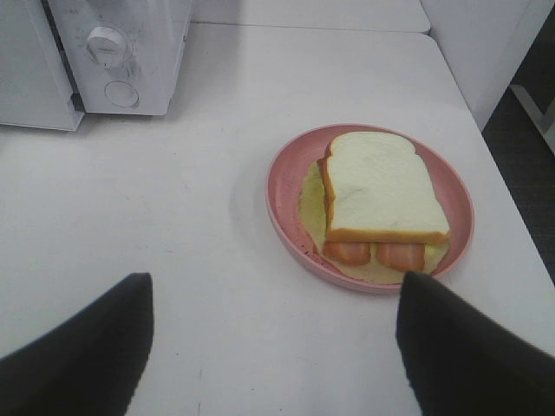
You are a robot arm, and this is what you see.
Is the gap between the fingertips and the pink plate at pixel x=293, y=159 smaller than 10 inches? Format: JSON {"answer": false}
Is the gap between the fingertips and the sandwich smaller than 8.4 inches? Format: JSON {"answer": false}
